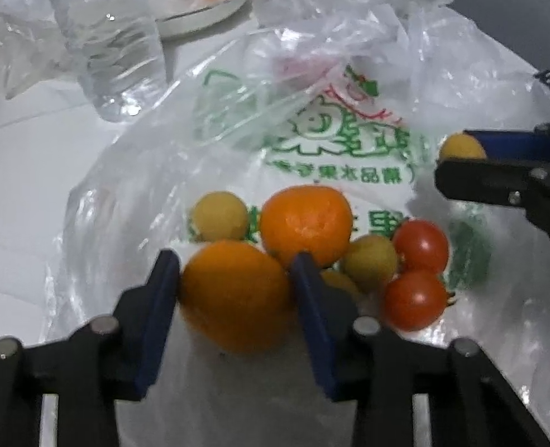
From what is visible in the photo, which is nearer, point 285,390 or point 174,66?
point 285,390

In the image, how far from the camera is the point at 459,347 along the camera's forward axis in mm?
74

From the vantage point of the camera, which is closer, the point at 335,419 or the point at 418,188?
the point at 335,419

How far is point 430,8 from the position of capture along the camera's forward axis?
0.194 meters

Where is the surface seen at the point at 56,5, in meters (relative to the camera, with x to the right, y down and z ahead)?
(-0.130, -0.128, 0.143)

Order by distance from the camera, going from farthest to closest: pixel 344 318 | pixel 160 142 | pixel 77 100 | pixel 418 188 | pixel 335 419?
pixel 77 100 → pixel 418 188 → pixel 160 142 → pixel 335 419 → pixel 344 318

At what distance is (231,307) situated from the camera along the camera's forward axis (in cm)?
10.5

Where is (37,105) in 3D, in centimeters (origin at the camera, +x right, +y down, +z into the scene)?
(-21.1, -10.0, 23.8)

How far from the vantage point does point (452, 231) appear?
0.552 feet

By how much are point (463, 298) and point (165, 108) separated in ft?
0.584

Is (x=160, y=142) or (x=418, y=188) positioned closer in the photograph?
(x=160, y=142)

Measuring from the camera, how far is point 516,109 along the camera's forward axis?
0.187 metres

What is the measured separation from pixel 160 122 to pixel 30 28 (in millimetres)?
191

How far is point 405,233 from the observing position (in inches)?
5.64

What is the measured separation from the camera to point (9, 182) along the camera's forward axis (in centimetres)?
18.8

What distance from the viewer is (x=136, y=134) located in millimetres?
146

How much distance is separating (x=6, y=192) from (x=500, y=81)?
364mm

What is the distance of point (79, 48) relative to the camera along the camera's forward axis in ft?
0.553

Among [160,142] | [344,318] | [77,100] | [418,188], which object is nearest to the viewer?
[344,318]

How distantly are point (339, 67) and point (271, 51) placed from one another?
4.0 cm

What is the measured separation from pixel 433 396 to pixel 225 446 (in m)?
0.080

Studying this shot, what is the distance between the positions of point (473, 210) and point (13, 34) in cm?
38.8

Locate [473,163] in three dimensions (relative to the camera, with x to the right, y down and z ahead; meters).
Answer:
(0.081, -0.021, 0.120)
